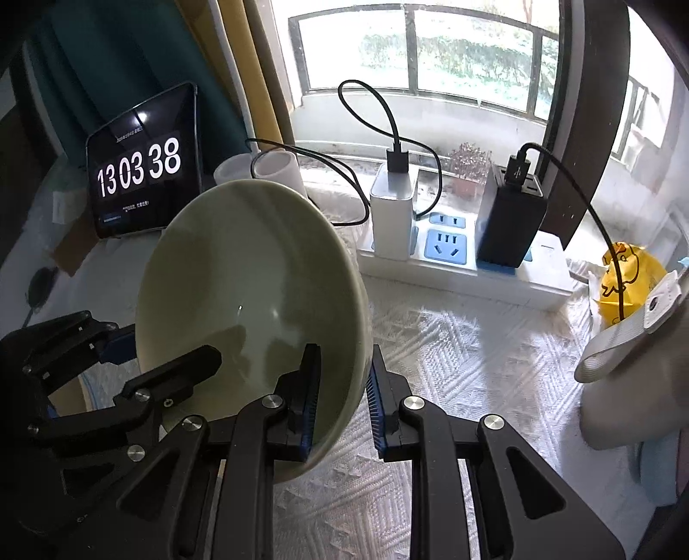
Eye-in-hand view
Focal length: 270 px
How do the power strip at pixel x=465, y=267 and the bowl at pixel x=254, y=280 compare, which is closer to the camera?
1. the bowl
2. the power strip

1

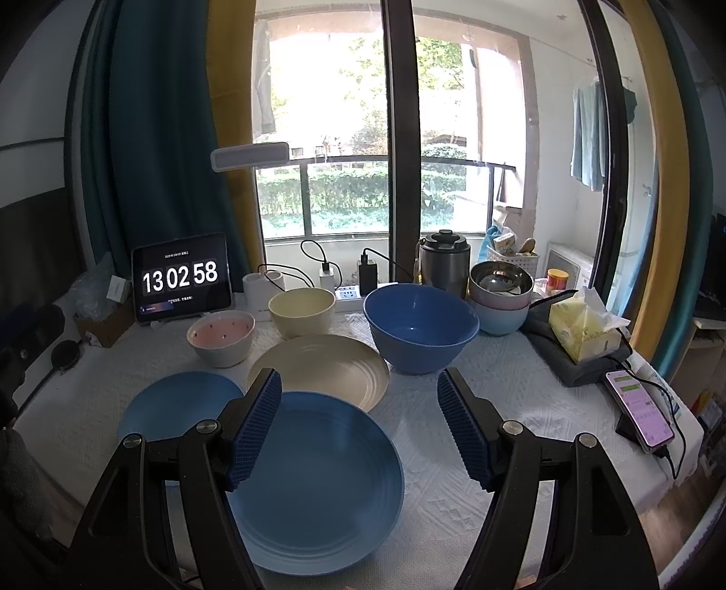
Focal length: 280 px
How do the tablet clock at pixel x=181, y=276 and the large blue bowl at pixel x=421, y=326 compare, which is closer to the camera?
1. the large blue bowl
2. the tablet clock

1

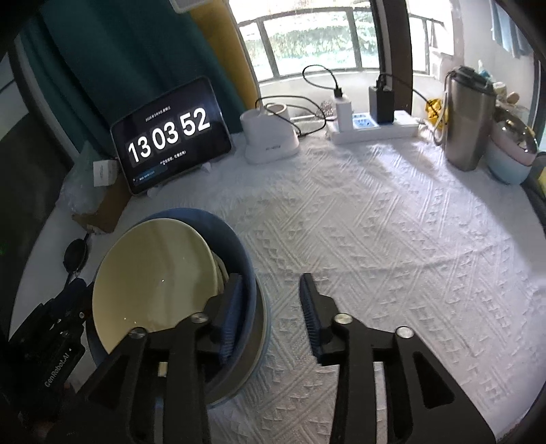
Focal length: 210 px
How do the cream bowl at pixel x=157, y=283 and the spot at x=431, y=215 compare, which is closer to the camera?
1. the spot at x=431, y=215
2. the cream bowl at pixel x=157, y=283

2

